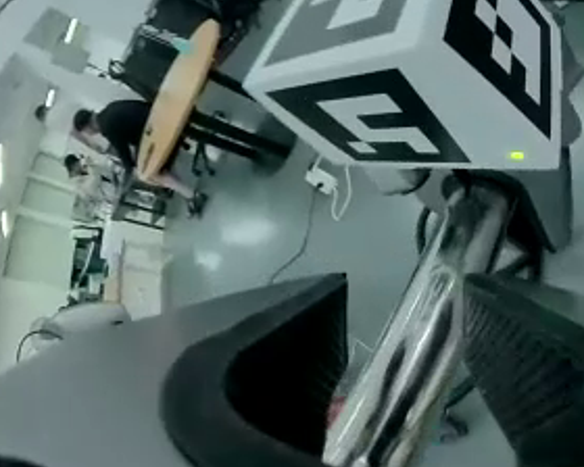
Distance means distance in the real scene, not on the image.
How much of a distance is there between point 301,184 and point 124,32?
387.5 cm

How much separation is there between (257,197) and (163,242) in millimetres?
2087

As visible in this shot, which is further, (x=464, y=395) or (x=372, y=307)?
(x=372, y=307)

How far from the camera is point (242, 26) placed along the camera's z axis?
3361 millimetres

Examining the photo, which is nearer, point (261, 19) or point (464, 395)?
point (464, 395)

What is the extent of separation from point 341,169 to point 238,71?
7.163 feet

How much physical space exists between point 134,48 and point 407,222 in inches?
156.82

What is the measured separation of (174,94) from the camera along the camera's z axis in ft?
5.805

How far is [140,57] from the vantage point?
362.1 cm

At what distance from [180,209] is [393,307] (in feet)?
9.414

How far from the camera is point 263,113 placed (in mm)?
2453

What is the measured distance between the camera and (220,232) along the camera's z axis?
268.6cm

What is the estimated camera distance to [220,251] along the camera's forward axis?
263.9 cm

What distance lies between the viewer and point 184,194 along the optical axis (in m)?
2.983

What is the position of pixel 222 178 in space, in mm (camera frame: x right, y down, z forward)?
(-611, -454, 2839)

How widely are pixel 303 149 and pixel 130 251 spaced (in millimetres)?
2735

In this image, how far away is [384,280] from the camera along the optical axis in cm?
134.9

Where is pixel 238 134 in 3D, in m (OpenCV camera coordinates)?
(-0.329, -0.559, 1.861)

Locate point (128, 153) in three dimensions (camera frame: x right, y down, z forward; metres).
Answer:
(-1.443, -0.603, 2.750)

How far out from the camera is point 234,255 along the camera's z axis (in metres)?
2.429

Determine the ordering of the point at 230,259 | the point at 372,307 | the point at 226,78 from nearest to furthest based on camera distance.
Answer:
1. the point at 372,307
2. the point at 226,78
3. the point at 230,259

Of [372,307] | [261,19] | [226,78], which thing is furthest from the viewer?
[261,19]
